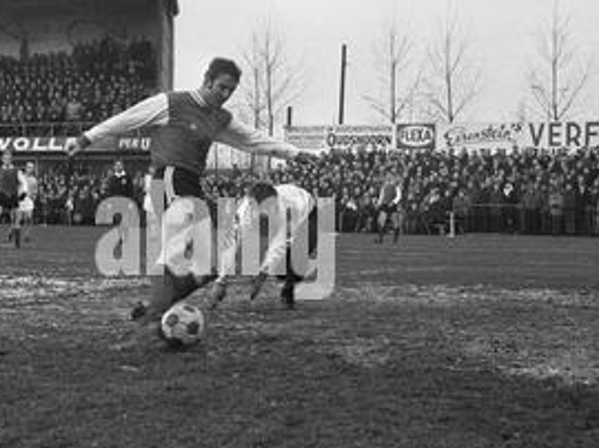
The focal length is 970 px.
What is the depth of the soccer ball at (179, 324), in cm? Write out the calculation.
Endpoints: (159, 325), (205, 325)
Real span ≈ 31.1 cm
Span in pixels = 205 − 159 = 46 px
Distance from the camera = focal length × real span ÷ span in pixels = 970 × 31.1 ÷ 46 = 655.8 cm
